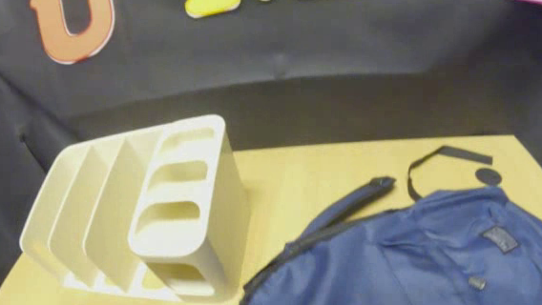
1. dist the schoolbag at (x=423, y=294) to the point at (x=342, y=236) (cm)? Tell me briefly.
Just about 14.0 cm.
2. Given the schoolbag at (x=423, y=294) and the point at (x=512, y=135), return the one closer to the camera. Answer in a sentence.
That's the schoolbag at (x=423, y=294).
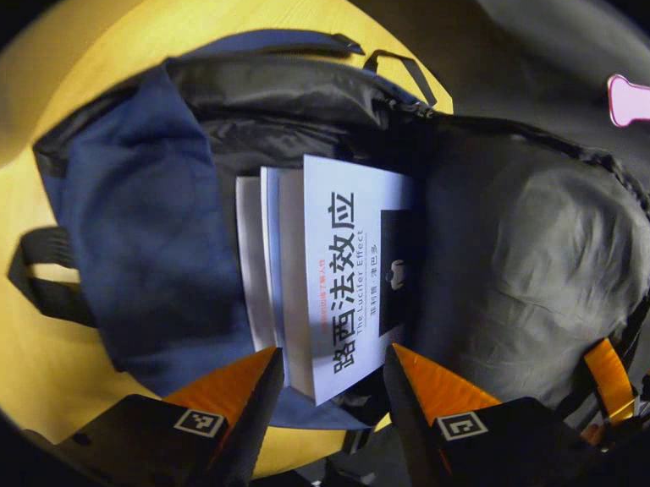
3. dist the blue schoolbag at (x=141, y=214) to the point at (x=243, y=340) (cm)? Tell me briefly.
Just about 12.4 cm.
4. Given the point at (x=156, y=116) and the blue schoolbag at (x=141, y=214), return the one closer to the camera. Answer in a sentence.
That's the point at (x=156, y=116).
